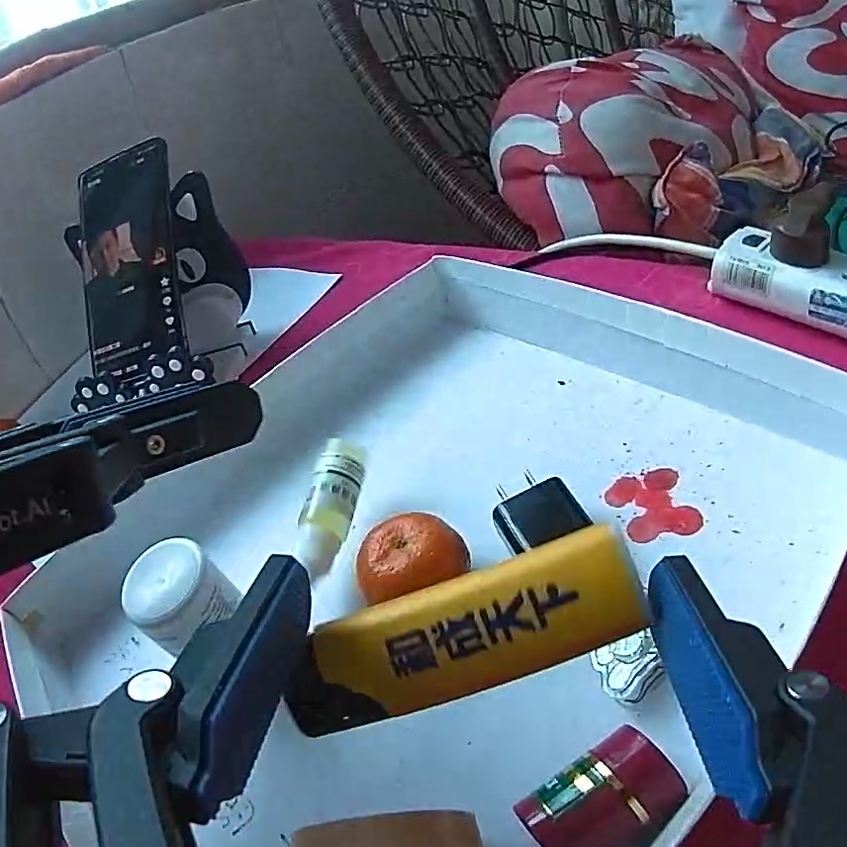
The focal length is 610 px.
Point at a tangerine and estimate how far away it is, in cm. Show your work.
Location: (413, 556)
Edges: (355, 570), (459, 534)
Apparent size = √((459 − 355)² + (570 − 534)²) = 110 px
Real size ≈ 3.9 cm
Distance from the camera = focal length × real size ÷ apparent size = 610 × 3.9 ÷ 110 = 21.6 cm
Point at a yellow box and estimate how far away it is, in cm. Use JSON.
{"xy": [485, 635], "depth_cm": 10.5}
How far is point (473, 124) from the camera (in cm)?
49.5
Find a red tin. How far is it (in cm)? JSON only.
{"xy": [599, 799], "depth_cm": 13.3}
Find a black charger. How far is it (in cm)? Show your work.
Location: (541, 517)
Edges: (499, 531), (572, 494)
Apparent size = √((572 − 499)² + (531 − 494)²) = 82 px
Real size ≈ 3.0 cm
Distance from the camera = focal length × real size ÷ apparent size = 610 × 3.0 ÷ 82 = 22.3 cm
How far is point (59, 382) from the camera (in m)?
0.43
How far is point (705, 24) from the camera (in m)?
0.61
